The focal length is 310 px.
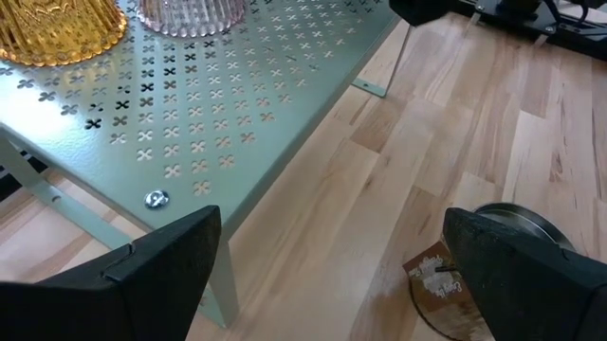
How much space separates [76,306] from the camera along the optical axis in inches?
1.91

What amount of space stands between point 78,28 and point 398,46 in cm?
41.5

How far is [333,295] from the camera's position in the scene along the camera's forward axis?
25.0 centimetres

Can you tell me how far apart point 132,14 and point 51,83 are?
2.76 inches

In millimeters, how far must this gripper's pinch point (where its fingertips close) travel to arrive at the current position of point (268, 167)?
41

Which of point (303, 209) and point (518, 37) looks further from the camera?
point (518, 37)

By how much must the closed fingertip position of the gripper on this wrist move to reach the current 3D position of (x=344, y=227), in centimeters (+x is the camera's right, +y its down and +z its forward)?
(2.6, 3.1, 17.5)

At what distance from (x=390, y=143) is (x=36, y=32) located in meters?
0.31

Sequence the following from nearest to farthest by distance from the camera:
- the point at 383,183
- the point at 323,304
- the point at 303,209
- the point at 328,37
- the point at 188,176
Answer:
the point at 188,176, the point at 328,37, the point at 323,304, the point at 303,209, the point at 383,183

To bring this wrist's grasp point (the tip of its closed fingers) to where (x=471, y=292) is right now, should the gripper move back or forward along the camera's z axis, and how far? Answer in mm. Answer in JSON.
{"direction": "back", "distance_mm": 18}

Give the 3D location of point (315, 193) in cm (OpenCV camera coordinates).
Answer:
(1.0, 2.0, 30.3)

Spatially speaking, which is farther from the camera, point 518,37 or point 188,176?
point 518,37

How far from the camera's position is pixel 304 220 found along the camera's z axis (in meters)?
0.29

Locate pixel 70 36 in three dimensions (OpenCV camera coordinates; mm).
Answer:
(-121, -71, 157)

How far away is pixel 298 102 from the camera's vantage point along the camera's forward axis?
0.16 metres

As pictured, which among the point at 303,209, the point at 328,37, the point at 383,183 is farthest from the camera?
the point at 383,183

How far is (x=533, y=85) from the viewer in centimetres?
43.5

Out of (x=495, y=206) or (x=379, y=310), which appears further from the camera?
(x=379, y=310)

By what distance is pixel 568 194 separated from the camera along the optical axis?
1.076 ft

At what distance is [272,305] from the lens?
0.24 m

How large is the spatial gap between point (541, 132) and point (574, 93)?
0.12 m

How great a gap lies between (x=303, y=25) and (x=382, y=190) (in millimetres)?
179

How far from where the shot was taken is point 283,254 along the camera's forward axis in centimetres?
26.6

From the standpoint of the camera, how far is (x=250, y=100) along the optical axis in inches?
6.10

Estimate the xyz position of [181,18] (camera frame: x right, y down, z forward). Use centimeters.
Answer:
(-7.4, -9.3, 18.2)

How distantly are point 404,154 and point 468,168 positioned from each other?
0.07 meters

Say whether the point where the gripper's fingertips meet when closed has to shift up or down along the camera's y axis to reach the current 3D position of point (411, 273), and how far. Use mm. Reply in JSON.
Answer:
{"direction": "down", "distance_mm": 53}
